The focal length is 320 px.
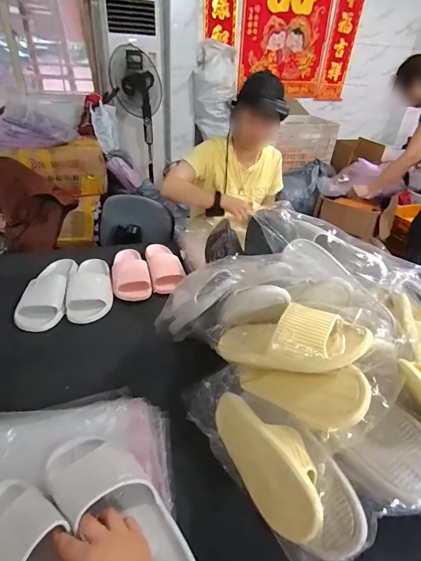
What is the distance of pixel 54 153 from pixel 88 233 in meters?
0.575

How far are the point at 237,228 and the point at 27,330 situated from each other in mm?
737

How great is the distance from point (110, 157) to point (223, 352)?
250.1 cm

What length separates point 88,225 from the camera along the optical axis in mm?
2257

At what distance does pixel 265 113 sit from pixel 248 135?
0.096m

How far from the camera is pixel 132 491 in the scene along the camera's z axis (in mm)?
456

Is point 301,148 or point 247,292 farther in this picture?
point 301,148

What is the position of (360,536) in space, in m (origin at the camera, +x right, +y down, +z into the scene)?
(0.179, 0.307, 0.385)

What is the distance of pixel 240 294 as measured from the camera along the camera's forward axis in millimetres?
554

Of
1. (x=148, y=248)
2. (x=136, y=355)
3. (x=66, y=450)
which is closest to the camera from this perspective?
(x=66, y=450)

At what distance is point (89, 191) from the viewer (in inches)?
95.74

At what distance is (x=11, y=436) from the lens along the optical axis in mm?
501

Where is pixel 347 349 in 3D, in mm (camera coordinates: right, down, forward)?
(199, 100, 467)

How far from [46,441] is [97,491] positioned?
142mm

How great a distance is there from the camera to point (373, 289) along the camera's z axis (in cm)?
65.8

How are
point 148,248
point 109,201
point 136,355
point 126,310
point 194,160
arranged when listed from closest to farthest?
point 136,355, point 126,310, point 148,248, point 194,160, point 109,201

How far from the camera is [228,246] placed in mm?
834

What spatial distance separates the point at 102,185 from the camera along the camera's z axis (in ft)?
8.201

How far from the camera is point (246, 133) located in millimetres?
1145

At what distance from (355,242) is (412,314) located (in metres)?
0.273

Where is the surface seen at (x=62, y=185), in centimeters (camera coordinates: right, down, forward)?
(-104.7, -67.2, 228.3)

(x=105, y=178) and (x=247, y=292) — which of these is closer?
(x=247, y=292)

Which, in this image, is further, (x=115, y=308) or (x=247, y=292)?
(x=115, y=308)
